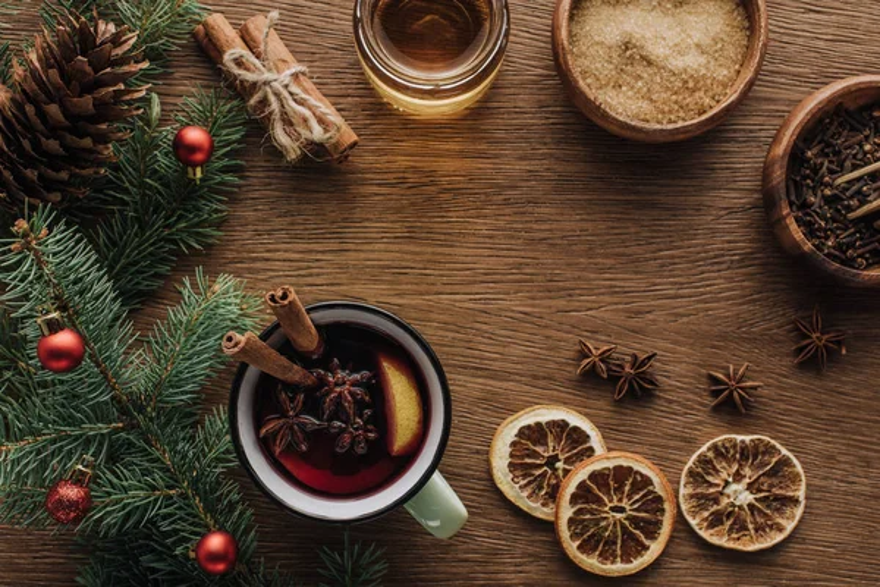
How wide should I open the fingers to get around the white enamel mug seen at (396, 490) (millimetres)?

84 mm

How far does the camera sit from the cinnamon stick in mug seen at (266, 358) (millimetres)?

533 mm

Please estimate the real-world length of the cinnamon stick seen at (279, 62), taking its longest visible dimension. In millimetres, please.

83 mm

